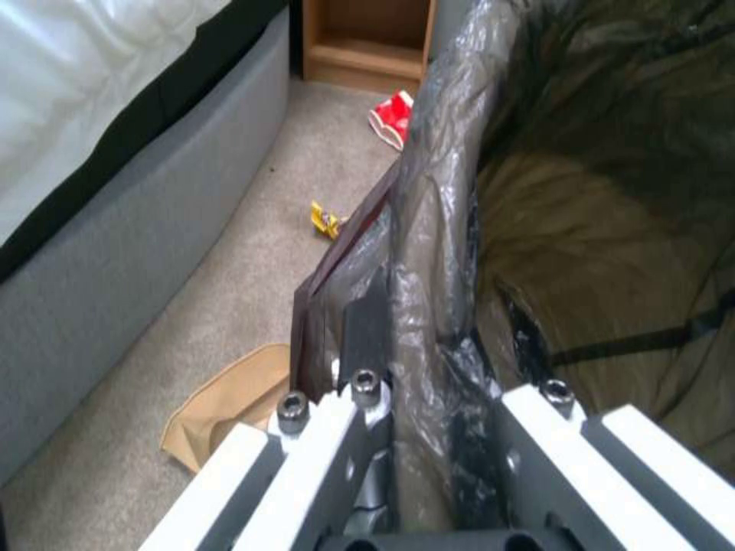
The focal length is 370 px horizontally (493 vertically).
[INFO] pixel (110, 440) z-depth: 18 inches.
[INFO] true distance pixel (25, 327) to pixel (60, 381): 3 inches.
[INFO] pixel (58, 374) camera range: 16 inches.
